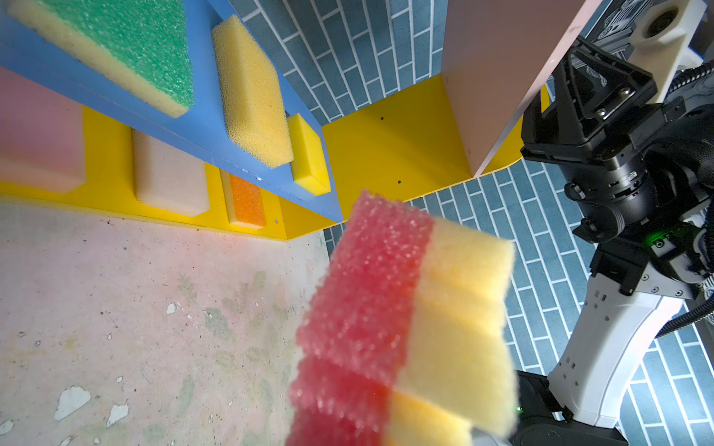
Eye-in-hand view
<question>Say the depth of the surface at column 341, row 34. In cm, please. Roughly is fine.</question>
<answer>49 cm</answer>
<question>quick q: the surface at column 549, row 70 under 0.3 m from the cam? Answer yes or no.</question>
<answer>Yes</answer>
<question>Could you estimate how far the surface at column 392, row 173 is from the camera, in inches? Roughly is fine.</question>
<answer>19 in</answer>
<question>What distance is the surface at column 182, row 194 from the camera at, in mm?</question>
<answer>283 mm</answer>
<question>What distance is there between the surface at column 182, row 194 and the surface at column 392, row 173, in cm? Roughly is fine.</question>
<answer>35 cm</answer>
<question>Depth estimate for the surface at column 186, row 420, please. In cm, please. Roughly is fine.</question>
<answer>27 cm</answer>
